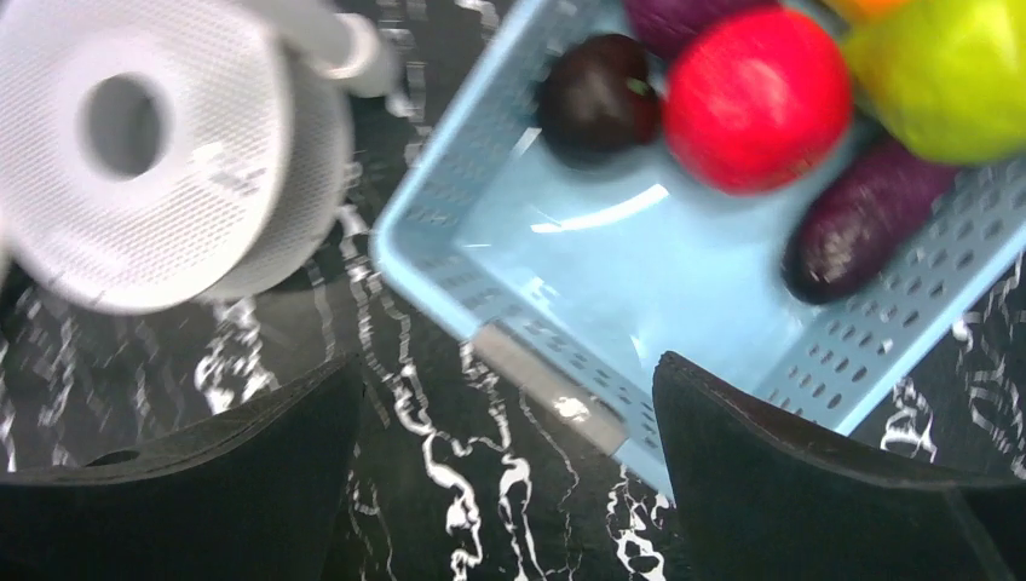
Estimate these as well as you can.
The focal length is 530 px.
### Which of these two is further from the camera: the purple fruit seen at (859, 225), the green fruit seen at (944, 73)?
the purple fruit

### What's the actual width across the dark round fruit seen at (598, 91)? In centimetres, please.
about 5.2 centimetres

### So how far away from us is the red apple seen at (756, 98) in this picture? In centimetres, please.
about 21.2 centimetres

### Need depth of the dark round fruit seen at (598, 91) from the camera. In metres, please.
about 0.237 metres

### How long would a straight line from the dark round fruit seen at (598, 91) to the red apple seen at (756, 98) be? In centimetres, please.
about 6.7 centimetres

